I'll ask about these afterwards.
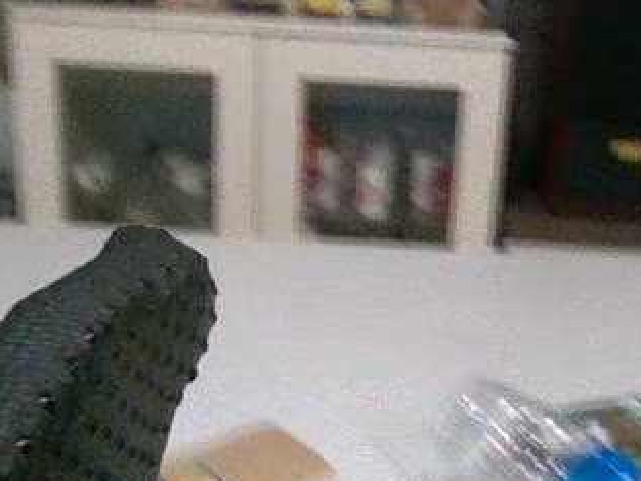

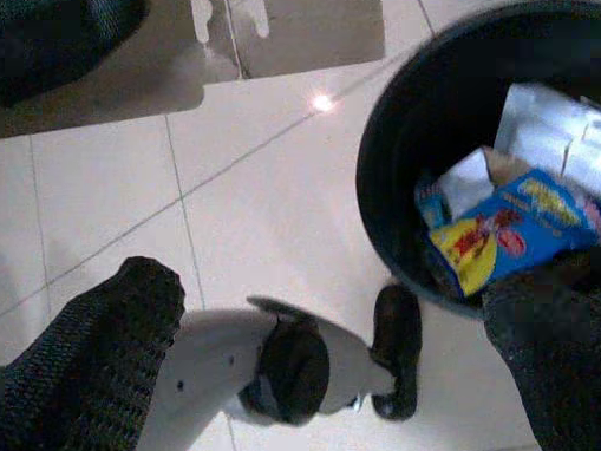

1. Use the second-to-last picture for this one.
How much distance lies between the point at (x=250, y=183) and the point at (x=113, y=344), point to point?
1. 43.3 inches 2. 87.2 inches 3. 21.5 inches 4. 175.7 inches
1. 43.3 inches
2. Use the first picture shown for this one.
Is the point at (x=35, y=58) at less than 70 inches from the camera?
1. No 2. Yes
2. Yes
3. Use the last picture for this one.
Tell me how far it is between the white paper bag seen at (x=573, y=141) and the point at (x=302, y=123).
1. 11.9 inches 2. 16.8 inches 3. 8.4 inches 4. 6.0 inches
2. 16.8 inches
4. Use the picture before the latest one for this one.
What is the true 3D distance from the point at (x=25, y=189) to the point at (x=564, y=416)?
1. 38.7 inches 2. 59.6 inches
1. 38.7 inches
